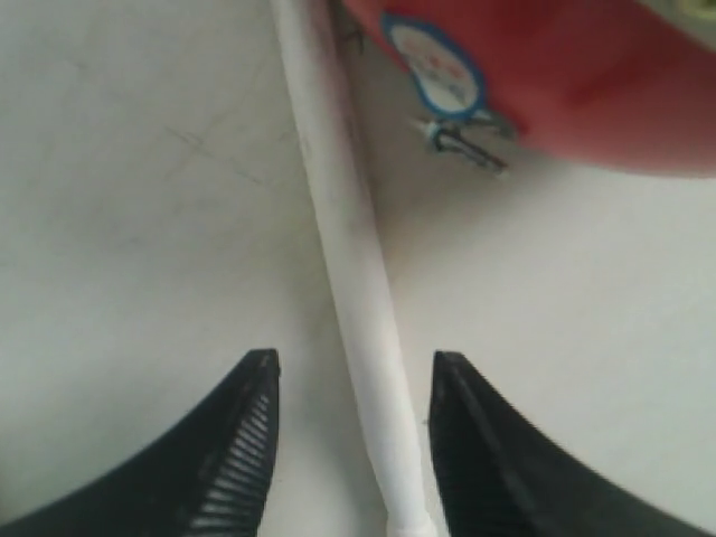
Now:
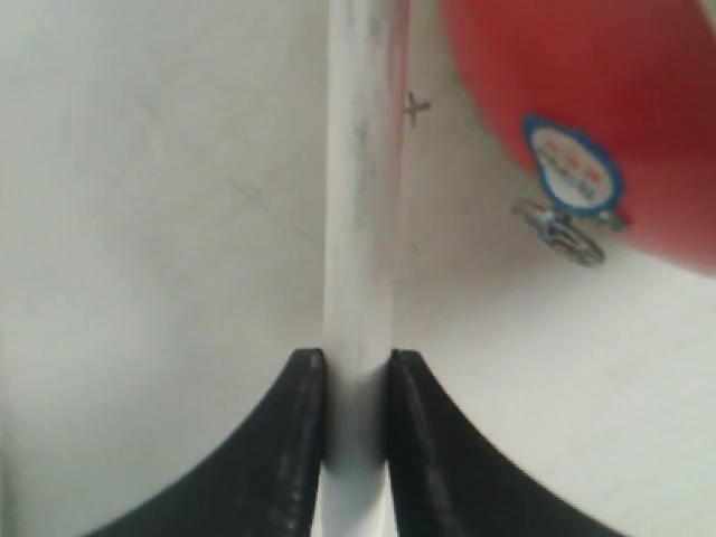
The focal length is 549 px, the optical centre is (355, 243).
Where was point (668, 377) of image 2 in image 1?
[664, 293]
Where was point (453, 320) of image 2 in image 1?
[428, 256]
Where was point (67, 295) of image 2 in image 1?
[20, 270]
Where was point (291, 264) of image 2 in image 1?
[248, 214]
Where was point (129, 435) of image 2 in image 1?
[106, 407]
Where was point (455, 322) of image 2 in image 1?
[430, 258]
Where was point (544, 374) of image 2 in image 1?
[530, 302]
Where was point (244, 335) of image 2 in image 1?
[209, 293]
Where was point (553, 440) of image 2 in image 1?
[546, 370]
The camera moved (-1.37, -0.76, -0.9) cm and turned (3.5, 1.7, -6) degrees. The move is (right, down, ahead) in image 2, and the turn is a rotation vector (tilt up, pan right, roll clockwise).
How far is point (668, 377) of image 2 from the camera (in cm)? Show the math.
Same point in image 1: (664, 293)
Lens distortion: small
Without the rotation = (664, 293) rotated by (-3.5, -1.7, 6) degrees = (637, 357)
Disparity in x = 637 − 668 = -31 px
Pixels from centre = 637 − 355 = 282 px
Depth = (focal length × move right − pixels from centre × move ahead) ÷ disparity = (549 × (-1.37) − 282 × (-0.9)) ÷ (-31) = (-752.13 − (-253.8)) ÷ (-31) = -498.33 ÷ (-31) = 16.1 cm
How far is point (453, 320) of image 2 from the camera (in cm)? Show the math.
Same point in image 1: (428, 256)
Lens distortion: small
Without the rotation = (428, 256) rotated by (-3.5, -1.7, 6) degrees = (408, 296)
Disparity in x = 408 − 453 = -45 px
Pixels from centre = 408 − 355 = 53 px
Depth = (focal length × move right − pixels from centre × move ahead) ÷ disparity = (549 × (-1.37) − 53 × (-0.9)) ÷ (-45) = (-752.13 − (-47.7)) ÷ (-45) = -704.43 ÷ (-45) = 15.7 cm
